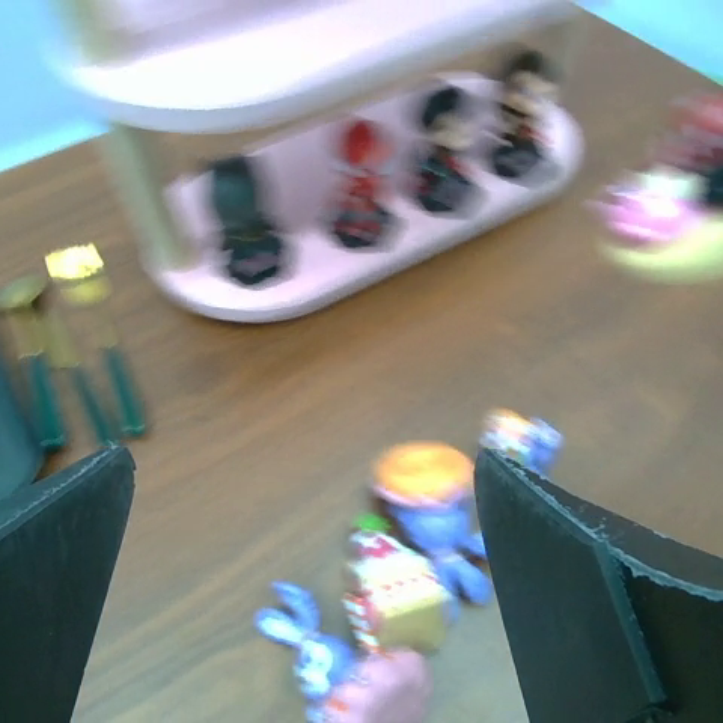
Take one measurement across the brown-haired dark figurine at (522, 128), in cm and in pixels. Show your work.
True span ~ 9.9 cm
Opposite edges: (516, 177), (532, 50)
Span in pixels = sqrt((532 - 516)**2 + (177 - 50)**2) = 128 px
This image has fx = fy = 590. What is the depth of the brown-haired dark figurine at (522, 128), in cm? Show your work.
Distance from the camera = focal length * true span / span in pixels = 590 * 9.9 / 128 = 45.6 cm
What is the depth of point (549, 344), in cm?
43.9
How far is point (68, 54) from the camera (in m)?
0.32
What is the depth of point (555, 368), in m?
0.43
